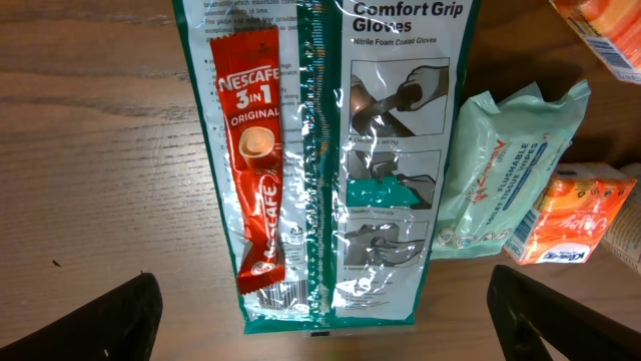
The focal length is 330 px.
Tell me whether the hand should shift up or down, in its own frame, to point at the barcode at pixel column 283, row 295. Shift down.
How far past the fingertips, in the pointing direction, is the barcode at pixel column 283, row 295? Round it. 4 inches.
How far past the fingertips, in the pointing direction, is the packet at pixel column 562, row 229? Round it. 4 inches.
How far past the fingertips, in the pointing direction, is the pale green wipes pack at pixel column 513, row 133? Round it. 4 inches.
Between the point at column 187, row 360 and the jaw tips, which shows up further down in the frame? In the frame, the point at column 187, row 360 appears further down.
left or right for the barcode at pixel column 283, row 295 Left.
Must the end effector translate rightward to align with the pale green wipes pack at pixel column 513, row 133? Yes.
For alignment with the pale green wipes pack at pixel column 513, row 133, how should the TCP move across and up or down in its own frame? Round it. Right by 4 inches / up by 1 inch.
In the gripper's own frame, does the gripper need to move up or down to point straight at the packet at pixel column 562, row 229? The gripper should go down.
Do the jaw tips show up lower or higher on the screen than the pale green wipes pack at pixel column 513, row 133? The jaw tips are lower in the shot.
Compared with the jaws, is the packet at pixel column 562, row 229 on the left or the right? Right.
